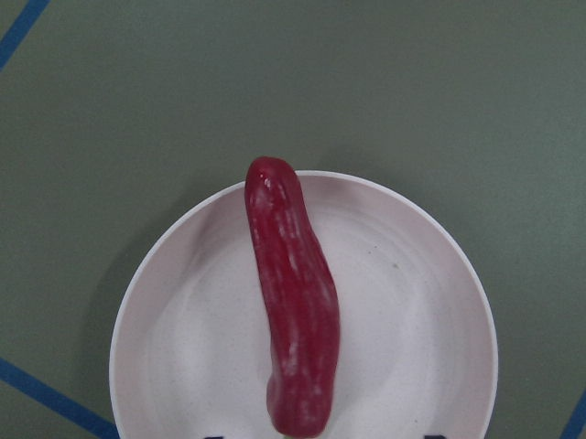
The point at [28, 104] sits 24.2 centimetres from the camera.
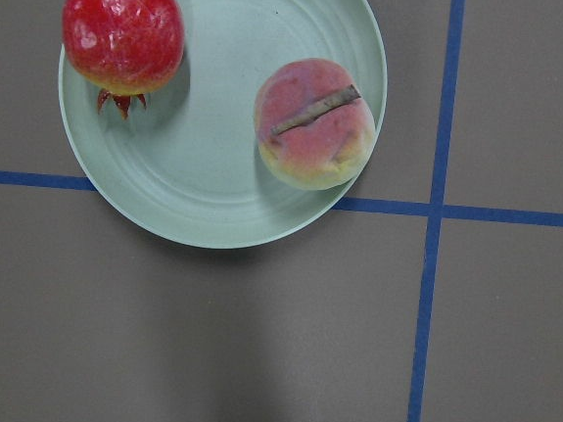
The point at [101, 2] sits 26.4 centimetres from the camera.
